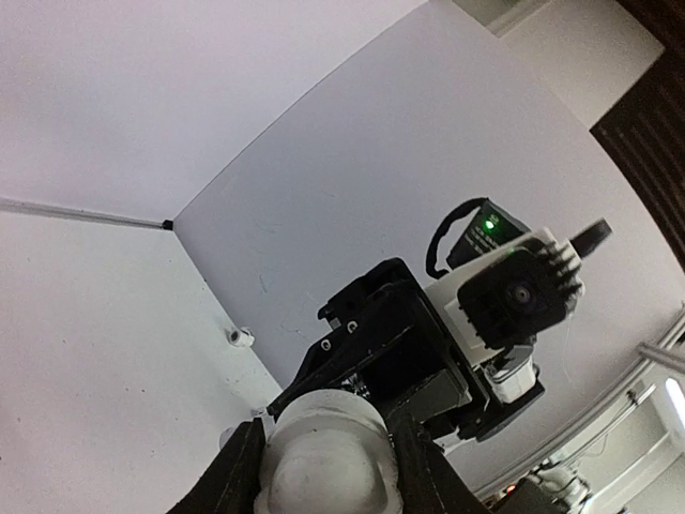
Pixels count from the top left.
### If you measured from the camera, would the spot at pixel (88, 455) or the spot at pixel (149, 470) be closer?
the spot at pixel (88, 455)

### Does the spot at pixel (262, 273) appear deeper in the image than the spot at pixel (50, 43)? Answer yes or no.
yes

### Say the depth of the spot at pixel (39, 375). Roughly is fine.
about 13in

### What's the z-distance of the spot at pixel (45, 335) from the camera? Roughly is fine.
about 15in

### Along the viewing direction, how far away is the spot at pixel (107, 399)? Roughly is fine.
about 16in

